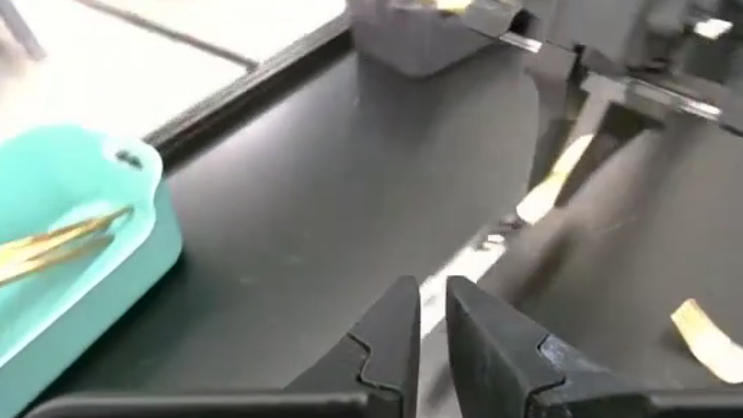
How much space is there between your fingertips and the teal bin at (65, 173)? Around 36.8 cm to the teal bin.
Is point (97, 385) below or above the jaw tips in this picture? Point (97, 385) appears below the jaw tips in the picture.
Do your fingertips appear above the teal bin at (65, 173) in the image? No.
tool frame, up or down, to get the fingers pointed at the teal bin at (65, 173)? Shift down.
